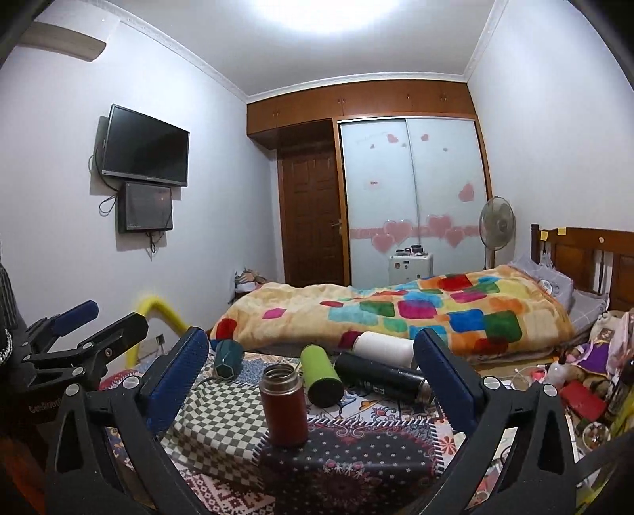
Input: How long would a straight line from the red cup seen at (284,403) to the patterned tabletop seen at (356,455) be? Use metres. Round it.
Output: 0.13m
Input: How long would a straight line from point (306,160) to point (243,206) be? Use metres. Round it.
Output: 1.11m
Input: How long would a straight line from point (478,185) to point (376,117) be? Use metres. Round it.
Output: 1.21m
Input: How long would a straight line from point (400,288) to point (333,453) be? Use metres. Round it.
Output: 1.08m
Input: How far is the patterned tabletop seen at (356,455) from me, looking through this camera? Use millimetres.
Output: 256mm
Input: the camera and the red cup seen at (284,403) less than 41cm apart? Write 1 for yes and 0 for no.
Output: 1
